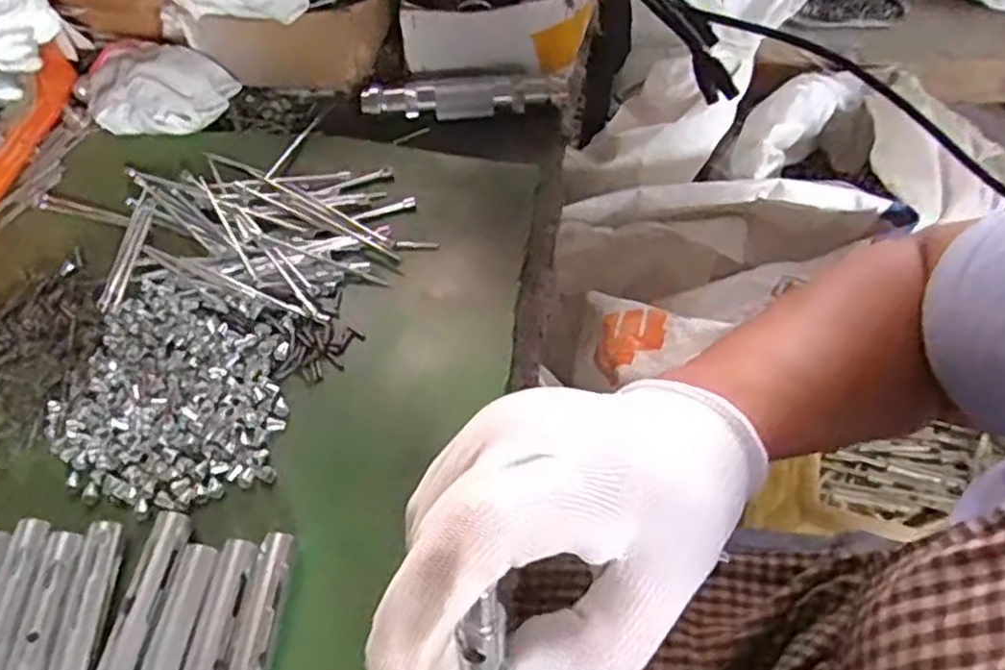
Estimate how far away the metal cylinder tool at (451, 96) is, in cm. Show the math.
Edges: (359, 104), (570, 91)
True size across the line of sight: about 14.7 cm
Size in the image = sqrt((570 - 359)^2 + (104 - 91)^2) = 211 px
Focal length: about 730 px
Distance from the camera = focal length * true size / size in the image = 730 * 14.7 / 211 = 50.9 cm
